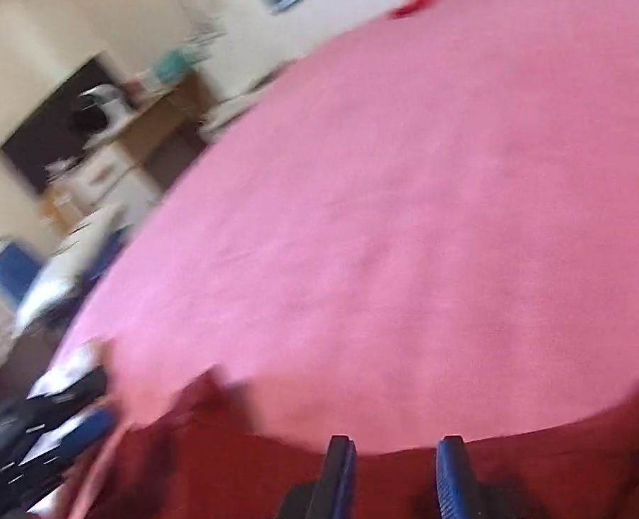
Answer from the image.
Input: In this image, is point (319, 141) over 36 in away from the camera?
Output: No.
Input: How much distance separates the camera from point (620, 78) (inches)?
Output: 11.1 in or so.
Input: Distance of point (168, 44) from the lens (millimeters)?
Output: I'd estimate 2011 mm.
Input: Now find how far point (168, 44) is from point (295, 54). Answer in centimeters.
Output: approx 77.3 cm
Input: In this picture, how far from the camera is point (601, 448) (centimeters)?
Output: 12.0 cm, roughly.
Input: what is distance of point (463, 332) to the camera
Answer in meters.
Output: Its depth is about 0.199 m.
